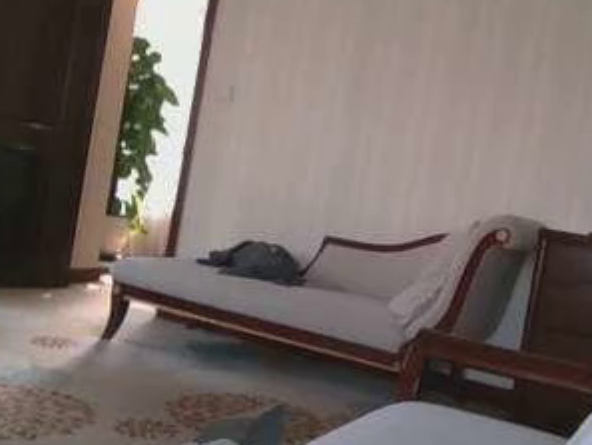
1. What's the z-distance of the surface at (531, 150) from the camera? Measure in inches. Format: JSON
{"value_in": 144}
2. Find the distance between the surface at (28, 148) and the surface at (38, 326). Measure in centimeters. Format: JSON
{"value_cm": 133}
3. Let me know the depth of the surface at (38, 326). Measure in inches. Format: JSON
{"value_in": 154}
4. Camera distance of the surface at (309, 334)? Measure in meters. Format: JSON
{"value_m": 3.36}
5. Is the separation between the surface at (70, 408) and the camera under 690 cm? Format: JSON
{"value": true}
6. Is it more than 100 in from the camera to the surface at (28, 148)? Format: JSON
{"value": true}
